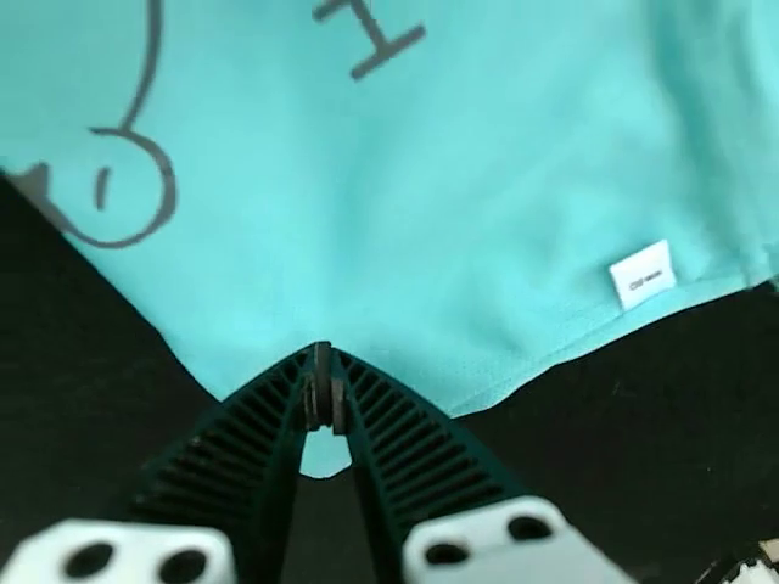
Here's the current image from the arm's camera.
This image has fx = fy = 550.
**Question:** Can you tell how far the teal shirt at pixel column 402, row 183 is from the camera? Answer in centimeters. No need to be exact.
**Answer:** Approximately 14 centimeters.

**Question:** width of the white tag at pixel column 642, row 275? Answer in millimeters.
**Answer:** That'd be about 16 millimeters.

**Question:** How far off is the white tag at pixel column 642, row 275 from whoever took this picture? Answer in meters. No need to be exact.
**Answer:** Depth: 0.15 meters.

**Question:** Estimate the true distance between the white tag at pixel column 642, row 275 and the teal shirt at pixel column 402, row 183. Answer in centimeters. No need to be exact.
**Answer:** Straight line: 7 centimeters.

